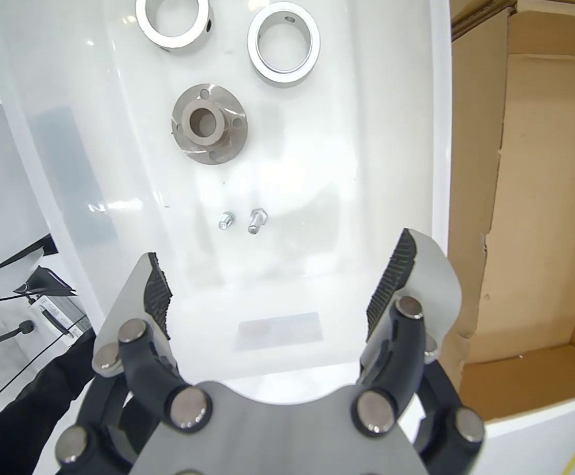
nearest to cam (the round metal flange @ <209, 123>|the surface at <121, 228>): round metal flange @ <209, 123>
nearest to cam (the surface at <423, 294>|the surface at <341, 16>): surface at <423, 294>
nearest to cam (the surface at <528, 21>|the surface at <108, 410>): surface at <108, 410>
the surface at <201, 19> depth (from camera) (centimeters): 16
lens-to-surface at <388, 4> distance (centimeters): 17
